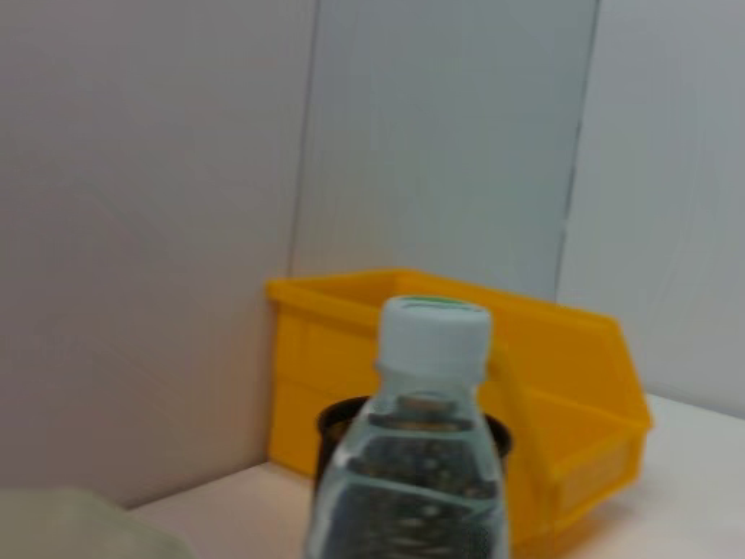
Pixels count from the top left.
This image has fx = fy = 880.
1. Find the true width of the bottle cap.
1.2 inches
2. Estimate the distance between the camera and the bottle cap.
9.2 inches
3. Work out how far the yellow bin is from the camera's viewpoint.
23.1 inches
